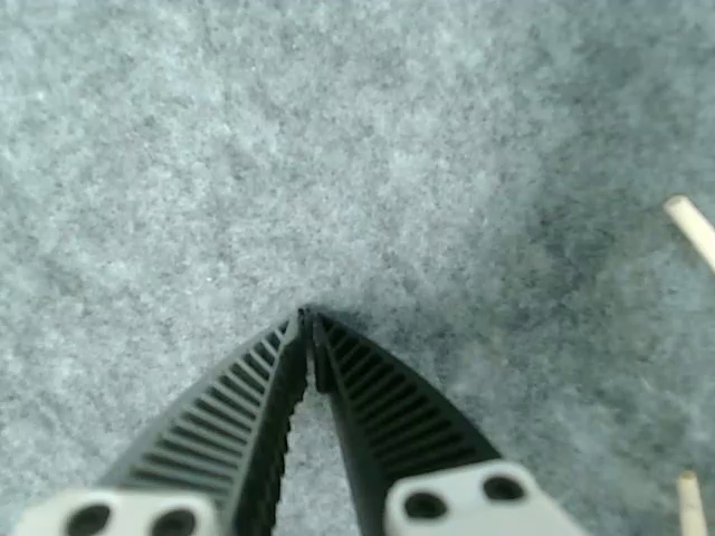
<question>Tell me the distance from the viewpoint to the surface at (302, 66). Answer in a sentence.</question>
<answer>It's about 10.8 centimetres away.</answer>
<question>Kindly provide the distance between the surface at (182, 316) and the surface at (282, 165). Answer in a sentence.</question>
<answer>I get 4.4 centimetres.</answer>
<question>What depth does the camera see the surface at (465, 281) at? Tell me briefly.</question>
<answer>About 12.0 centimetres from the camera.</answer>
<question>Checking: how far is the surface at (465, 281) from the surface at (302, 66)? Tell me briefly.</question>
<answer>About 6.1 centimetres.</answer>
